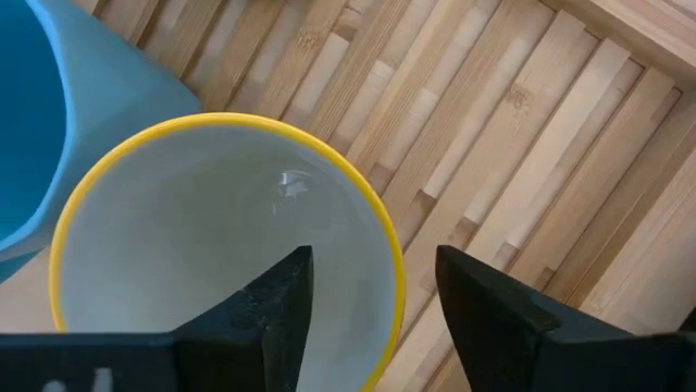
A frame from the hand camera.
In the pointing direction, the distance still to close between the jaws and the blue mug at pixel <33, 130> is 2.6 in.
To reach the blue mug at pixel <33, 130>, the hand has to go left.
